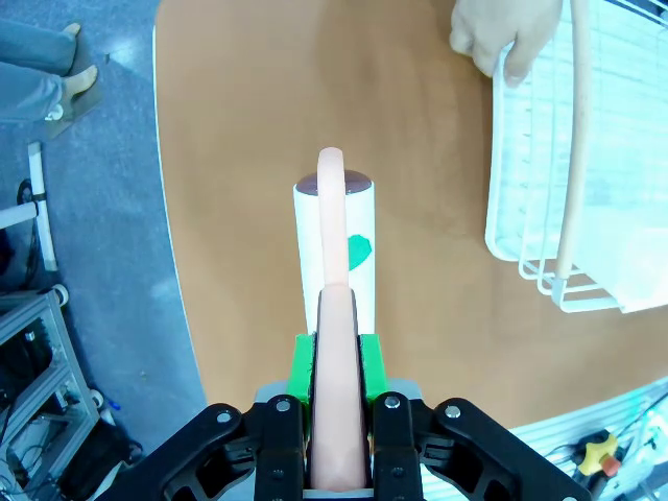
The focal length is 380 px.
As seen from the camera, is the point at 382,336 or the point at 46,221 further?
the point at 46,221

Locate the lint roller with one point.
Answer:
(313,251)

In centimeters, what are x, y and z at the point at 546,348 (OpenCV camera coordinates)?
(28.3, 12.1, 43.6)

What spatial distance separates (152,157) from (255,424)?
1212 mm

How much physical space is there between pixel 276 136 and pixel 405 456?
334 millimetres

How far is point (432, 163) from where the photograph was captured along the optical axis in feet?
1.22

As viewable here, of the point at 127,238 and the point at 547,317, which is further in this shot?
the point at 127,238

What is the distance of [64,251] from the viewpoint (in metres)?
1.17

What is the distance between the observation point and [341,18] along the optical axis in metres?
0.33

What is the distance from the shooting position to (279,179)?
0.37m

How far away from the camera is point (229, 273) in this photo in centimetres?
39.4

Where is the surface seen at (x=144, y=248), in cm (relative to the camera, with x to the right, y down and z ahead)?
(-64.1, -2.6, 118.3)

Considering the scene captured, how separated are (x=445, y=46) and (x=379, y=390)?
361mm

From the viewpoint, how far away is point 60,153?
1076mm

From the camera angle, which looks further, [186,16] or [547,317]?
[547,317]

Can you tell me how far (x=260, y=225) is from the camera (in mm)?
381

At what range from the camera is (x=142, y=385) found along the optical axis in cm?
132.4

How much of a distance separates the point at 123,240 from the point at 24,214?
0.42 metres
